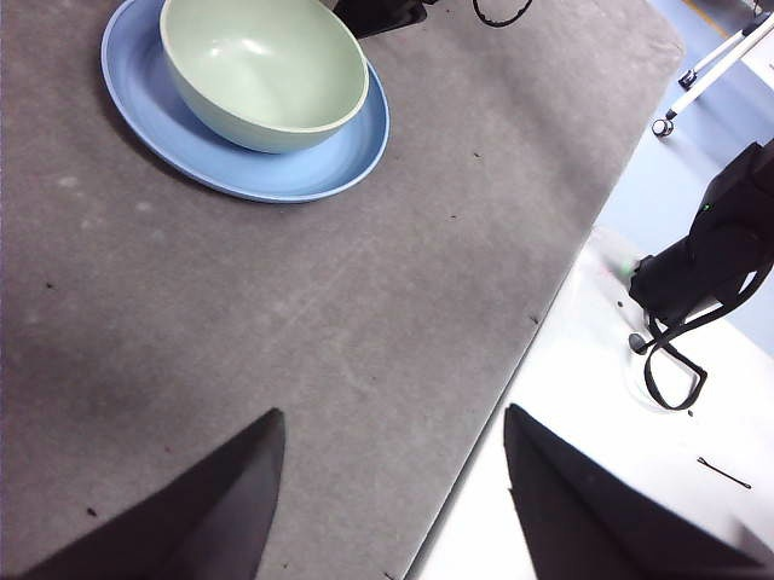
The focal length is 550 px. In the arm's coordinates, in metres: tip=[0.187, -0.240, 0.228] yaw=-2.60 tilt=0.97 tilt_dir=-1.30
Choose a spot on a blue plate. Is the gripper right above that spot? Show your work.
Blue plate: pixel (318, 172)
Spot straight below the gripper: (258, 545)
Gap right in the image ≈ 0.009 m
Gap up in the image ≈ 0.249 m
Image right, in the arm's axes = (cos(yaw), sin(yaw)) = (cos(-2.60), sin(-2.60)) = (-0.857, -0.516)
Image up, in the arm's axes = (-sin(yaw), cos(yaw)) = (0.516, -0.857)
Move = gap right · image right + gap up · image up = 0.009 · (-0.857, -0.516) + 0.249 · (0.516, -0.857) = (0.121, -0.218) m
New position = tip + move = (0.187, -0.240) + (0.121, -0.218) = (0.308, -0.458) m
Length of the move = √(0.121² + (-0.218)²) = 0.249 m
Lined up (within 0.02 m)? 0.249 ≥ 0.02, so no
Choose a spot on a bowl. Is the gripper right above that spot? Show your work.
Bowl: pixel (270, 71)
Spot straight below the gripper: (258, 545)
Gap right in the image ≈ -0.037 m, ignoring height (the point only appears right of the landing spot because of the viewpoint)
Gap up in the image ≈ 0.334 m
Image right, in the arm's axes = (cos(yaw), sin(yaw)) = (cos(-2.60), sin(-2.60)) = (-0.857, -0.516)
Image up, in the arm's axes = (-sin(yaw), cos(yaw)) = (0.516, -0.857)
Move = gap right · image right + gap up · image up = -0.037 · (-0.857, -0.516) + 0.334 · (0.516, -0.857) = (0.204, -0.267) m
New position = tip + move = (0.187, -0.240) + (0.204, -0.267) = (0.391, -0.507) m
Length of the move = √(0.204² + (-0.267)²) = 0.336 m
Lined up (within 0.02 m)? 0.336 ≥ 0.02, so no
